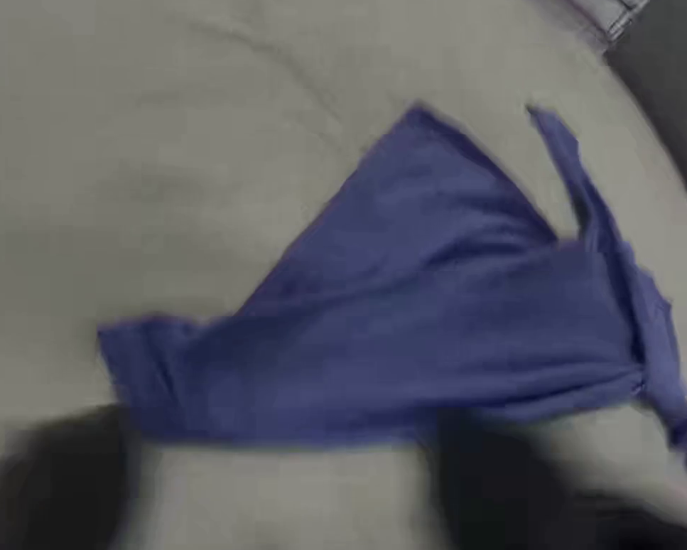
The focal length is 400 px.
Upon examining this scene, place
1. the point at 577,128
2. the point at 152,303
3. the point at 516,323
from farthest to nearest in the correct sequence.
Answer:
1. the point at 577,128
2. the point at 516,323
3. the point at 152,303

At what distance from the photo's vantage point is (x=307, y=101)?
0.330 meters

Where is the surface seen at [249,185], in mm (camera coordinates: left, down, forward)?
(64, -61, 266)

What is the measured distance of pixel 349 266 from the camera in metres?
0.280

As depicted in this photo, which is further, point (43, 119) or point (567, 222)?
point (567, 222)

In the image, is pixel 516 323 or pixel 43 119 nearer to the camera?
pixel 43 119

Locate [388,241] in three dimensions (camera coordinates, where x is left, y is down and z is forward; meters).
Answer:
(-0.034, -0.024, 0.305)

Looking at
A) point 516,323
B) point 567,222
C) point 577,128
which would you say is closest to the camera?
point 516,323

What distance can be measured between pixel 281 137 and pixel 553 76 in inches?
28.40

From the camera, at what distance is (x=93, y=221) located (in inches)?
8.10

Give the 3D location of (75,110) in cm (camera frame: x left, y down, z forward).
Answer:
(18.7, -11.4, 22.5)

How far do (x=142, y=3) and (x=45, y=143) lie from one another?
0.653 feet

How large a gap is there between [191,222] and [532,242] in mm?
327

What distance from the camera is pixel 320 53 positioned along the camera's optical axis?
0.372 metres

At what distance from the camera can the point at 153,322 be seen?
0.664ft

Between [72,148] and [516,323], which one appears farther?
[516,323]

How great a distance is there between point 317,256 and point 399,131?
17.3 cm

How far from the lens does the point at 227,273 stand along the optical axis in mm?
236

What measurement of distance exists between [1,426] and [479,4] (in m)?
1.026

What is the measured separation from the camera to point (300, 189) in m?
0.285

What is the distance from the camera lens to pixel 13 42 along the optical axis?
216mm

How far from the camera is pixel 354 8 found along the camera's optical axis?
0.458 metres

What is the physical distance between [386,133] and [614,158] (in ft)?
1.948
